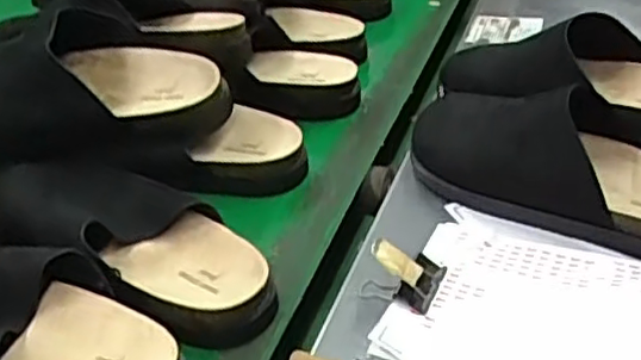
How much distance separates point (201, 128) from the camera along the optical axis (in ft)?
2.395

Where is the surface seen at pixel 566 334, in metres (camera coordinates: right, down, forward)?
(0.164, 0.103, 0.502)

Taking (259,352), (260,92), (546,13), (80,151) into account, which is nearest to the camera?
(259,352)

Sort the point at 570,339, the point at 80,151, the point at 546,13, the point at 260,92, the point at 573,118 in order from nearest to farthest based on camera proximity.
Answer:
the point at 570,339, the point at 573,118, the point at 80,151, the point at 260,92, the point at 546,13

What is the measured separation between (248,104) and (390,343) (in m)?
0.332

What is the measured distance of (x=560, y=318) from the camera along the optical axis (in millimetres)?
515

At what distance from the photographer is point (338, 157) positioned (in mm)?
762

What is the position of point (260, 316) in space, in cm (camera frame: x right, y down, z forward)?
(-4.1, 9.6, 55.6)

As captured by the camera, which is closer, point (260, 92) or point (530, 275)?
point (530, 275)

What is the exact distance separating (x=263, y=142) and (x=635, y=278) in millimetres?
353

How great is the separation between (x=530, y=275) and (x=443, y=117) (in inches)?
6.64

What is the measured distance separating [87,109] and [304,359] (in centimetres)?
31.6

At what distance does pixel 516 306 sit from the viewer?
0.531 m

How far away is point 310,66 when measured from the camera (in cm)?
84.2

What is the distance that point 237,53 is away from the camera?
800mm

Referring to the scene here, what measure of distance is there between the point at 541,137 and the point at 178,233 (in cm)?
29.5

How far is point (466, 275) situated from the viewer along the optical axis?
1.827 ft

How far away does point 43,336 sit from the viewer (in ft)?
1.811

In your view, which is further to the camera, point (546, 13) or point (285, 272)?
point (546, 13)

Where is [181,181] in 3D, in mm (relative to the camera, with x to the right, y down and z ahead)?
(-117, 2, 696)

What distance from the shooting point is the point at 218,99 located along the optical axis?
0.725 meters

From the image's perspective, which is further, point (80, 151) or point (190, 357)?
point (80, 151)

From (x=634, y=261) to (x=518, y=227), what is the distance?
0.323ft
